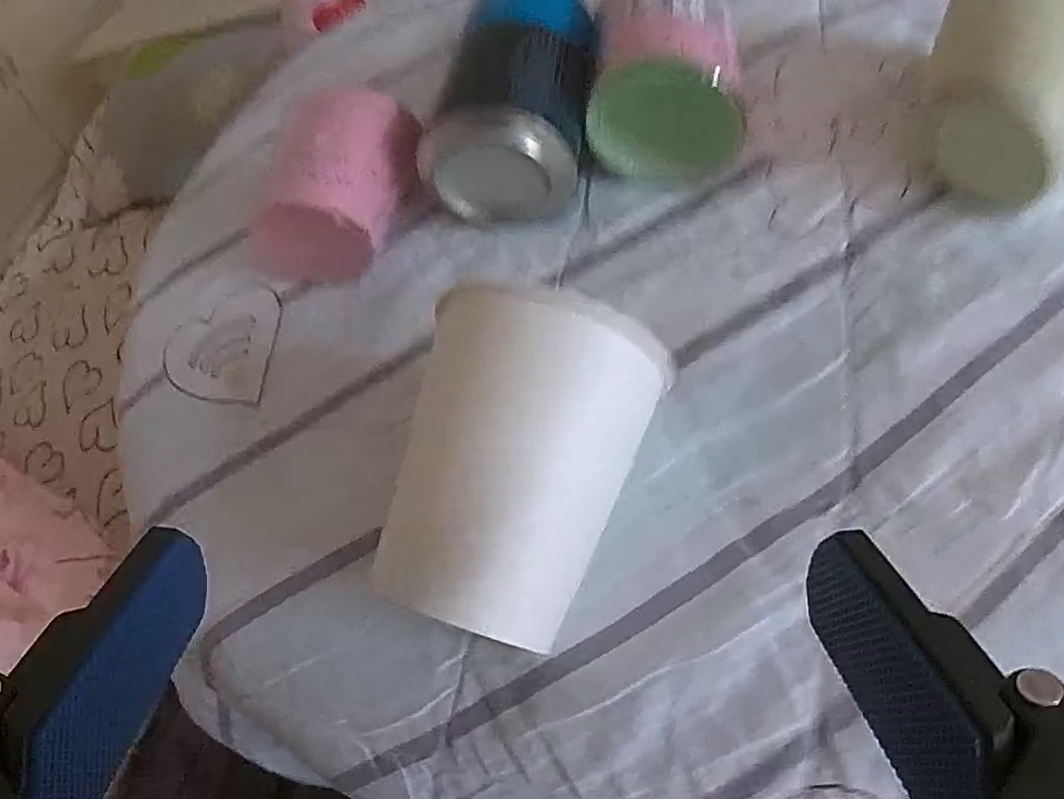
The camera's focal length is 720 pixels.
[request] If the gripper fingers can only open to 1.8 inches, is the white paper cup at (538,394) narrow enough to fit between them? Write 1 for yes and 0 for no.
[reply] 0
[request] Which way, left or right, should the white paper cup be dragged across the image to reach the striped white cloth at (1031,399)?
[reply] right
